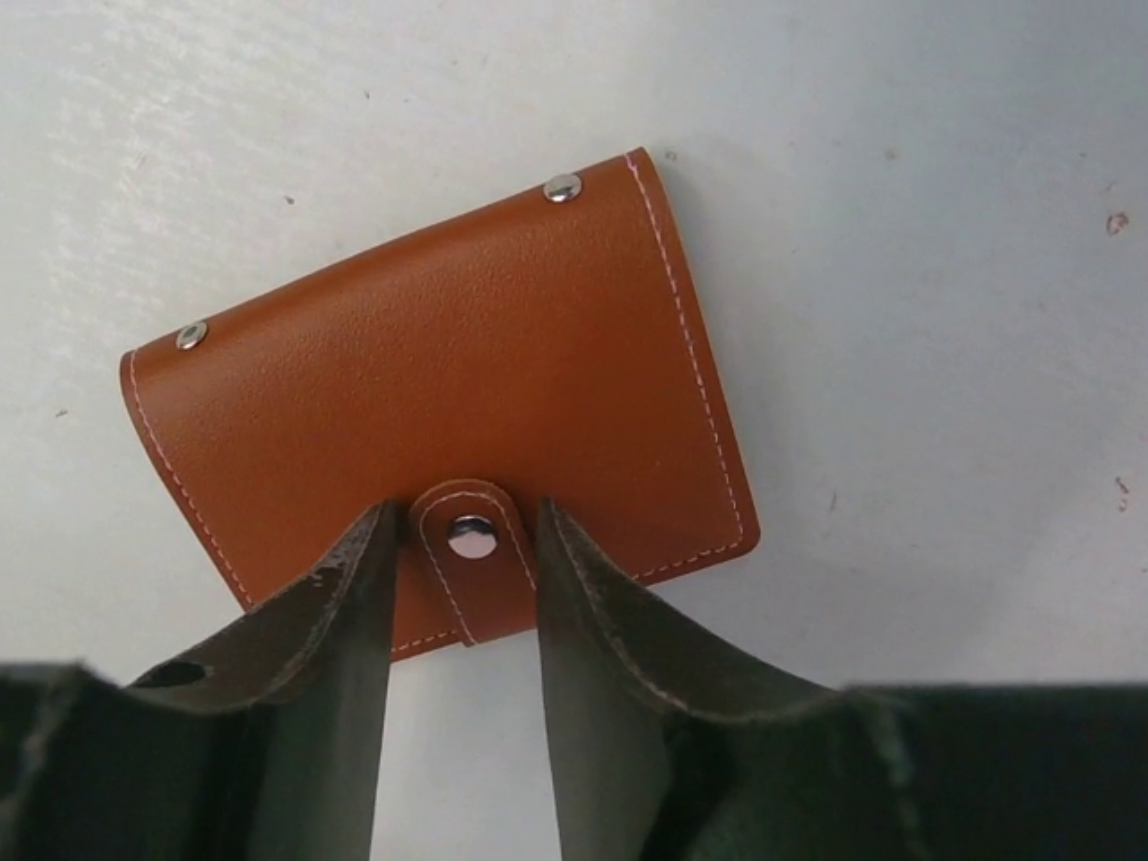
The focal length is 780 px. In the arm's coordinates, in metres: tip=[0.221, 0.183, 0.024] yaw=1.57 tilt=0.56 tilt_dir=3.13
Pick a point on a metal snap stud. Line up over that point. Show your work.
Metal snap stud: pixel (474, 537)
Where the gripper would land: (464, 518)
Gap right in the image ≈ 0.002 m
Gap up in the image ≈ -0.001 m
Image right, in the arm's axes = (cos(yaw), sin(yaw)) = (cos(1.57), sin(1.57)) = (0.001, 1.000)
Image up, in the arm's axes = (-sin(yaw), cos(yaw)) = (-1.000, 0.001)
Move = gap right × image right + gap up × image up = 0.002 × (0.001, 1.000) + (-0.001) × (-1.000, 0.001) = (0.001, 0.002) m
New position = tip + move = (0.221, 0.183) + (0.001, 0.002) = (0.222, 0.185) m
Distance to move = √(0.001² + 0.002²) = 0.002 m
Lined up before moving (within 0.02 m)? 0.002 < 0.02, so yes
